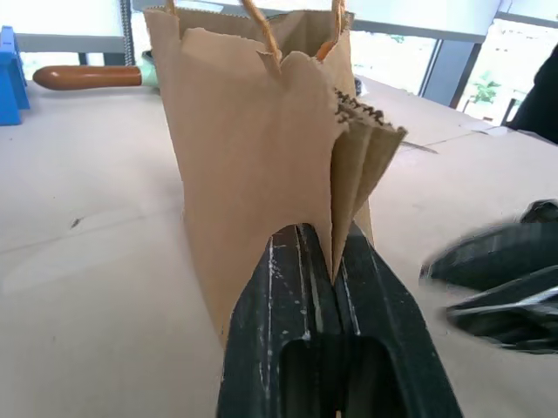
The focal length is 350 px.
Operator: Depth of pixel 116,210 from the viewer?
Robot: Looks like 26.4cm.
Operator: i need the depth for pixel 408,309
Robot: Close to 6.1cm.
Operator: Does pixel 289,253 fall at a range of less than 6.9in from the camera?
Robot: Yes
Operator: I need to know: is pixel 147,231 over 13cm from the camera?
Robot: Yes
